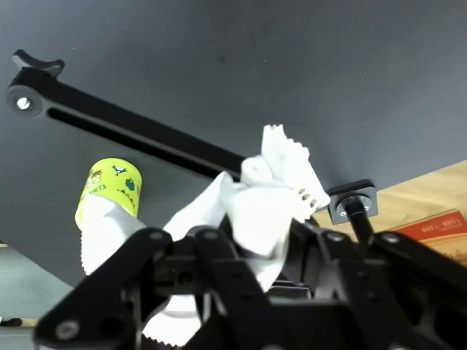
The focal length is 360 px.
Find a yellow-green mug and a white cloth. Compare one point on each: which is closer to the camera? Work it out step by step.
Yellow-green mug: at (114, 182), depth ≈ 53.6 cm
White cloth: at (260, 213), depth ≈ 14.7 cm
Depths: 14.7 < 53.6
Answer: white cloth
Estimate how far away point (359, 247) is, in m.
0.122
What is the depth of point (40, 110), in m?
0.242
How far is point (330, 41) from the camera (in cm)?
44.6
